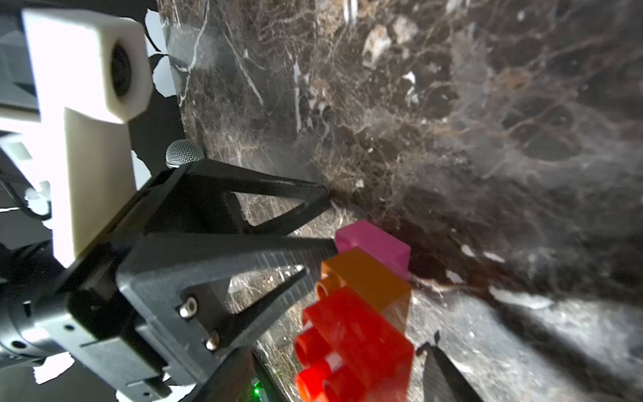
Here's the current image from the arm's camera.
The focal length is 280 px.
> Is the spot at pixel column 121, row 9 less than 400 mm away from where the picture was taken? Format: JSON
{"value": false}
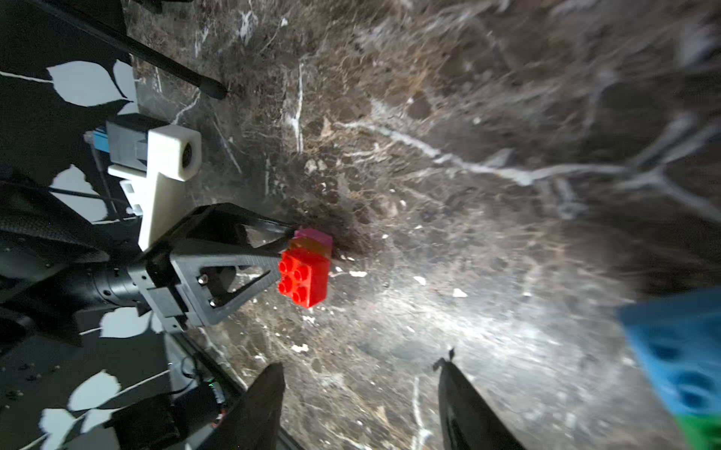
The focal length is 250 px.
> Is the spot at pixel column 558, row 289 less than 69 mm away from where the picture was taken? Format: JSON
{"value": false}
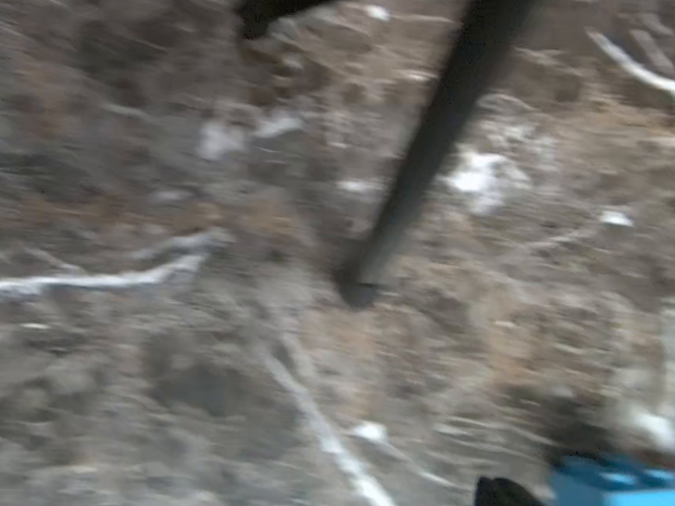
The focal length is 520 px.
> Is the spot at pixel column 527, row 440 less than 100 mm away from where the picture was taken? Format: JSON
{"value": false}
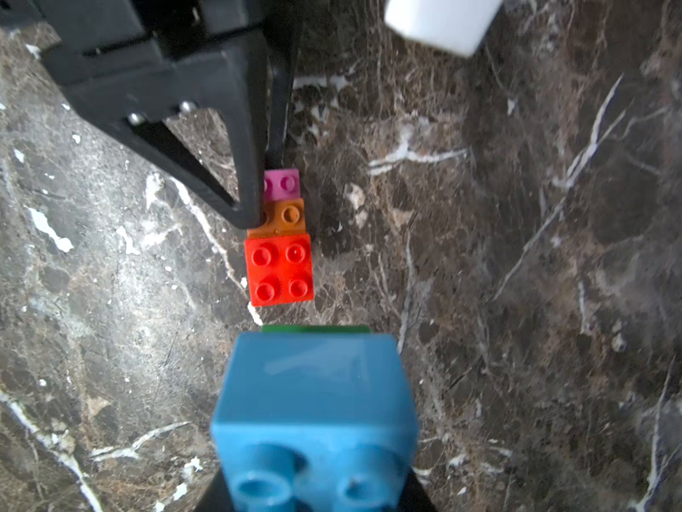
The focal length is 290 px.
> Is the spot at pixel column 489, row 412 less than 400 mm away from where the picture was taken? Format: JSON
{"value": true}
